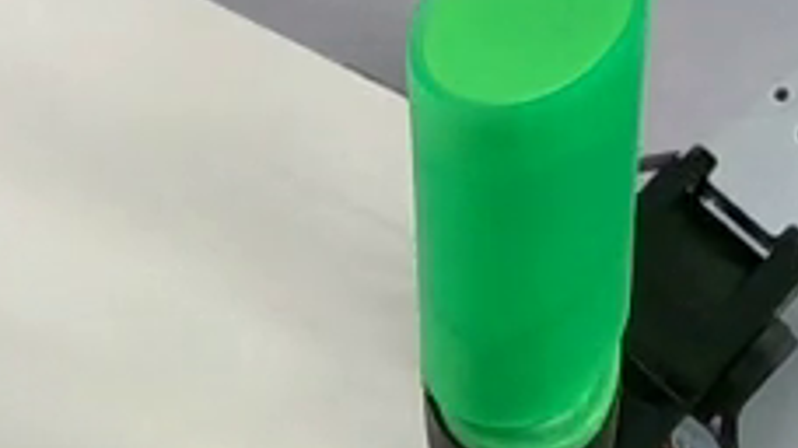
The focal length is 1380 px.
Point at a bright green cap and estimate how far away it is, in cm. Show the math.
Location: (530, 29)
Endpoints: (418, 190), (635, 190)
Apparent span = 635 - 418 = 217 px
True span: about 1.5 cm
Depth = focal length * true span / apparent span = 1380 * 1.5 / 217 = 9.5 cm
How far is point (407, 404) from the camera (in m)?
0.585
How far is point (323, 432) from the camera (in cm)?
54.7
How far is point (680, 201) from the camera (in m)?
0.507
